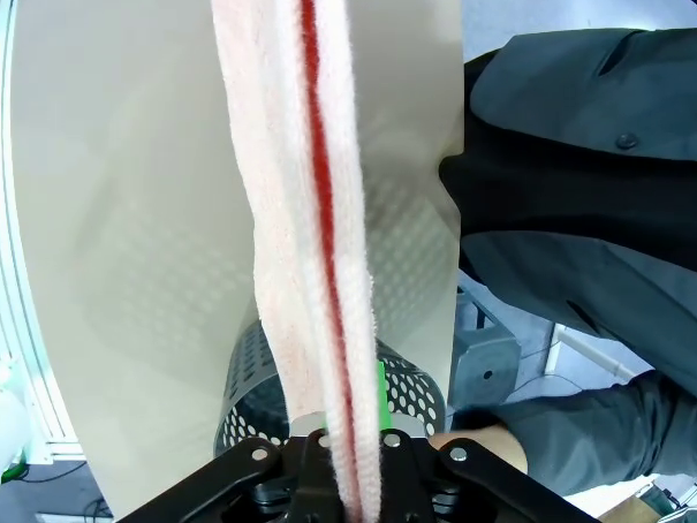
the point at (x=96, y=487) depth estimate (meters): 1.516
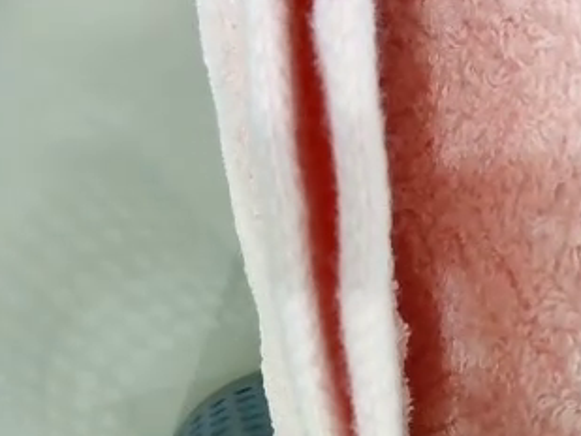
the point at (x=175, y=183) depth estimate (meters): 0.500
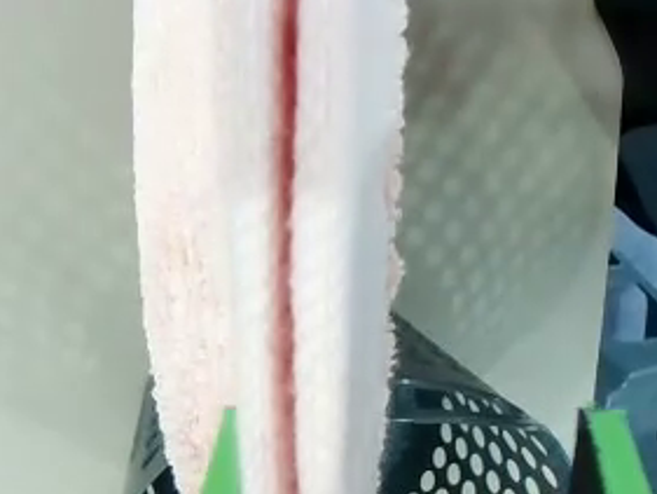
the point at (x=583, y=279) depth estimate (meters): 0.595
